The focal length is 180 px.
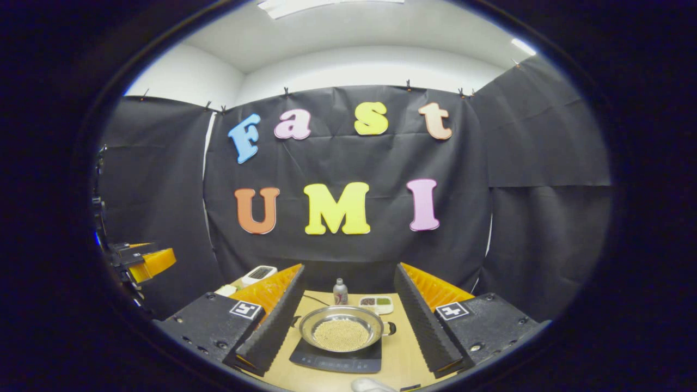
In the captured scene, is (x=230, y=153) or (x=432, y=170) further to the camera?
(x=230, y=153)

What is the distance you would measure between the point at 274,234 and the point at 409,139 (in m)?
1.02

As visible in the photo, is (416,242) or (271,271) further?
(416,242)

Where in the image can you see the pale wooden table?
(400, 354)

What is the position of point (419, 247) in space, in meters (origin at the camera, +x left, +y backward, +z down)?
(-0.381, -0.882, 0.293)

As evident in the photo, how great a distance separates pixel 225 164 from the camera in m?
1.01

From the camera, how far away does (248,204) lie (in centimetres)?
96.4

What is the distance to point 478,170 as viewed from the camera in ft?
2.81

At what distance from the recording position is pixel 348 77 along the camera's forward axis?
1.08 meters

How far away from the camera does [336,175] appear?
966 millimetres

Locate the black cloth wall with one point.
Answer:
(534,207)

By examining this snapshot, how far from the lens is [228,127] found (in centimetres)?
105.4

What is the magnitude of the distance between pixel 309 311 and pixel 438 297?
0.82 metres

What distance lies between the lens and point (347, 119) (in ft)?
3.28

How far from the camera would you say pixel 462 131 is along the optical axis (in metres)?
0.89

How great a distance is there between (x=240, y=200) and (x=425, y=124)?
1277 mm

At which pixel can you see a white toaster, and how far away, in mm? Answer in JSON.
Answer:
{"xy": [258, 274], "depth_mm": 719}

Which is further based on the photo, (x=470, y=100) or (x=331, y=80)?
(x=331, y=80)

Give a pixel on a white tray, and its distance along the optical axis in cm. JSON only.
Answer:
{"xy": [377, 304], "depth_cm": 70.5}

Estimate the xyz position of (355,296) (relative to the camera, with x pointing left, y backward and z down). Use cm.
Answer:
(-2.9, -80.4, 57.9)

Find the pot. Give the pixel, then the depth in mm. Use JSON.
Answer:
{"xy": [341, 328], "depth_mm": 494}

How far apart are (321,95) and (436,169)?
96.1 cm

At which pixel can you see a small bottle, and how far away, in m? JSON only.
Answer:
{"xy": [340, 292], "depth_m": 0.664}
